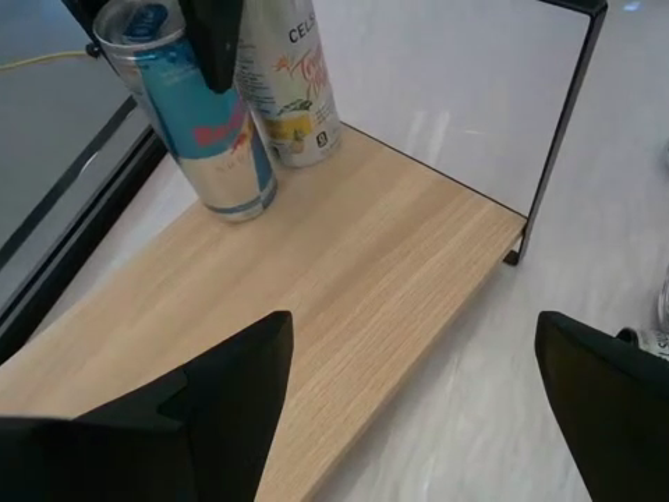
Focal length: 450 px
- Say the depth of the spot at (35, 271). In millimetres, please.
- About 368 mm.
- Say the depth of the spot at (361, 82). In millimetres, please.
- About 444 mm.
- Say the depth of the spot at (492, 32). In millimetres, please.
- About 452 mm.
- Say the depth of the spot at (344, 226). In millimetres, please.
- About 294 mm.
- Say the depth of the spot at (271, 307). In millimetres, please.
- About 272 mm.
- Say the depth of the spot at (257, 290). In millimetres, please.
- About 280 mm.
